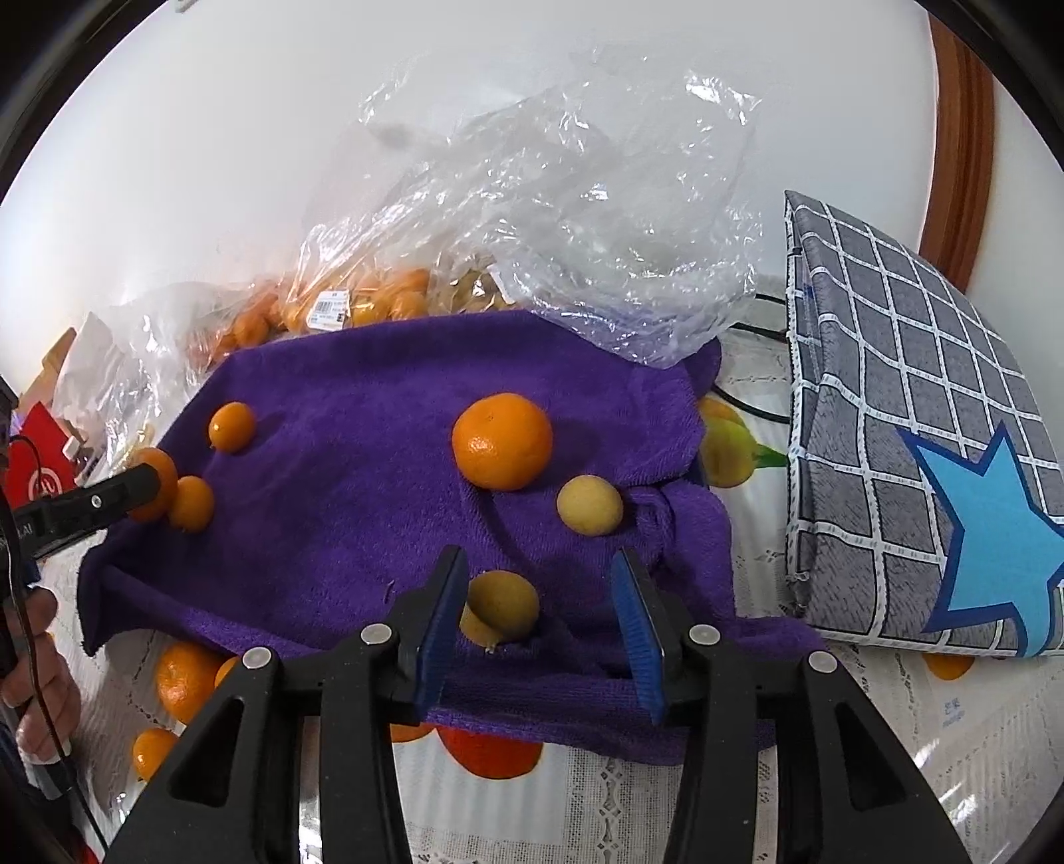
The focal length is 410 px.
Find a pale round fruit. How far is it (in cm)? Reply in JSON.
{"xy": [589, 505], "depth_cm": 15.0}
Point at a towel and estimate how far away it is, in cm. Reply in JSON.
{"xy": [338, 511], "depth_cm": 18.1}
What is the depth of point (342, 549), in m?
0.166
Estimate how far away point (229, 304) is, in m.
0.317
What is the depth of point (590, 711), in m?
0.089
